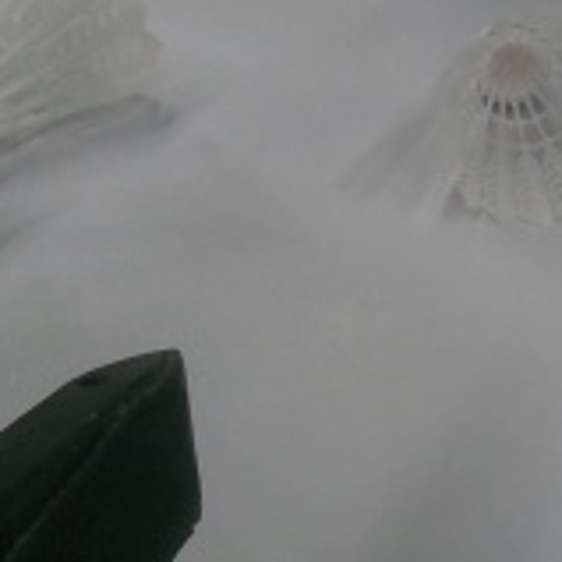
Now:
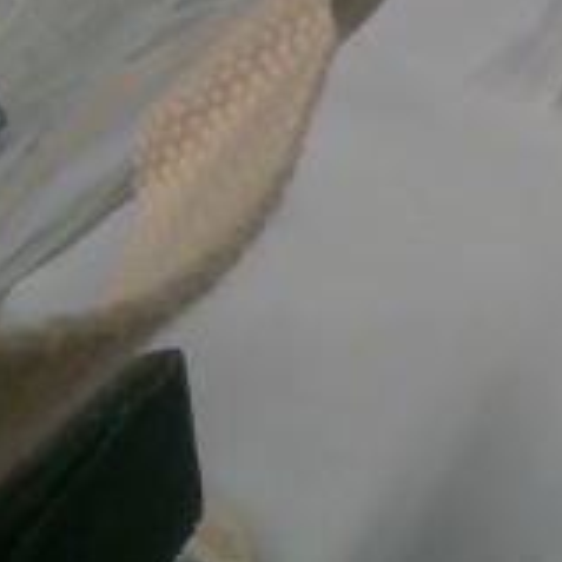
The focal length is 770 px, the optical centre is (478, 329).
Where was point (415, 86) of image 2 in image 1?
[269, 199]
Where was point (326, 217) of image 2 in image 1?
hidden
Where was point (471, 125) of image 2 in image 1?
[334, 250]
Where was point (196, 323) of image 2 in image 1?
out of view
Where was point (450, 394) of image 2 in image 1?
out of view
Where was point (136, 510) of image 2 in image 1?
on the gripper
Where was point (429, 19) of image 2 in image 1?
[297, 101]
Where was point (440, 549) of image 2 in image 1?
out of view
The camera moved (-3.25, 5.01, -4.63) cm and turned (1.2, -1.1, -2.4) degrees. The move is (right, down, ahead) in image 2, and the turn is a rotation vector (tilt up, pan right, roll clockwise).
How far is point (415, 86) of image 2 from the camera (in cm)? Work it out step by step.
Match in image 1: (269, 199)
Lens distortion: small
With the camera's turn undone = (269, 199) rotated by (-1.2, 1.1, 2.4) degrees = (291, 208)
Parallax in x = 291 - 415 = -124 px
Pixels from centre = 291 - 478 = -187 px
Depth = (focal length * move right - pixels from centre * move ahead) / parallax = (770 * (-3.25) - (-187) * (-4.63)) / (-124) = (-2502.5 - 865.81) / (-124) = -3368.31 / (-124) = 27.2 cm
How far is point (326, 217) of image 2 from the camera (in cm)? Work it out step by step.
Match in image 1: hidden, so can't triangulate
Depth by eye ~ 22.0 cm
